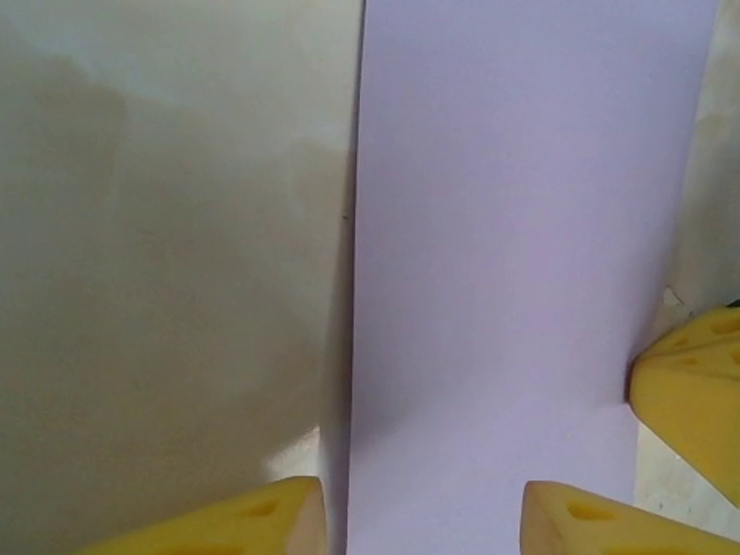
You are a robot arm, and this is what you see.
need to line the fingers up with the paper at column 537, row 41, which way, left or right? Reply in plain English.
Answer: In the photo, the paper at column 537, row 41 is found to the right of the gripper.
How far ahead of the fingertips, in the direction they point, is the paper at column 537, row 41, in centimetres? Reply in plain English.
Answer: Looking down the gripper's axis, the fingertips are behind the paper at column 537, row 41 by 5.8 centimeters.
